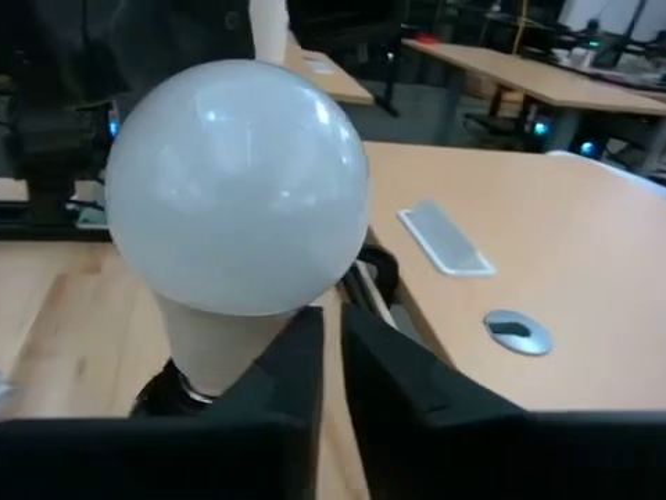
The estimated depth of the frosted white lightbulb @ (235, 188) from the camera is 8.5 centimeters.
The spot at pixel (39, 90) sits 12.6 centimeters from the camera.
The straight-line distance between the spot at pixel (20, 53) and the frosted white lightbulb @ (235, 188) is 8.9 centimeters.
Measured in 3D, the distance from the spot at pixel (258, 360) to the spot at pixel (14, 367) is 40.5 centimeters.
